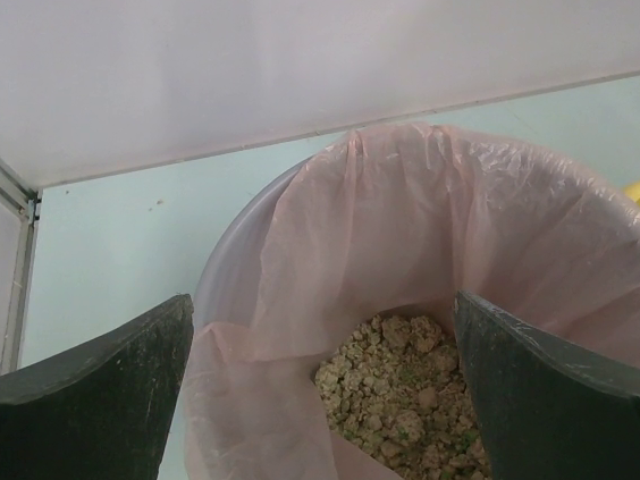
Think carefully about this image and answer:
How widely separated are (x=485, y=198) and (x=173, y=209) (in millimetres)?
384

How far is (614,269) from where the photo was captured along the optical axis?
0.18 m

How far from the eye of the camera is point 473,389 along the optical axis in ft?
0.44

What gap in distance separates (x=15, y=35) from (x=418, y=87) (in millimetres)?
412

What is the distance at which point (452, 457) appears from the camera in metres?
0.29

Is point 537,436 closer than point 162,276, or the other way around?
point 537,436

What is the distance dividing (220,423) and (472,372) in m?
0.10

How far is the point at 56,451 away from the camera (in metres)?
0.08

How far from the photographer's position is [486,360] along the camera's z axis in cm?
12.3

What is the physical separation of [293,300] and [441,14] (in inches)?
14.92

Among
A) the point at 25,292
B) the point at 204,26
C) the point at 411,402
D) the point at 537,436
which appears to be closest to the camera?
the point at 537,436

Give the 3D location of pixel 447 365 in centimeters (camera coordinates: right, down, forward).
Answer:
(9.3, 9.1, 31.6)

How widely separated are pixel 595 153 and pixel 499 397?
0.52 meters

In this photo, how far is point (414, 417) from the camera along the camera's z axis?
304mm

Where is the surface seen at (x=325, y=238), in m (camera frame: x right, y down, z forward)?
(0.003, 0.000, 0.241)

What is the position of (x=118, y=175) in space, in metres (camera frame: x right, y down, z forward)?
(-0.245, -0.079, 0.546)

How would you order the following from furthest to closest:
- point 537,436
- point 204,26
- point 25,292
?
point 25,292
point 204,26
point 537,436

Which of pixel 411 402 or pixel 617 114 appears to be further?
pixel 617 114

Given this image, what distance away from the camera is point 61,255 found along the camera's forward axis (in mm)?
487

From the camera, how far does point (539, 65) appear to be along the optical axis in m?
0.55

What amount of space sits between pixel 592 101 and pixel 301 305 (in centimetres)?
52.7

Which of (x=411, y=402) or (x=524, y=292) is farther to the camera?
(x=411, y=402)

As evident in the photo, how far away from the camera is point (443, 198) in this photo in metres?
0.22
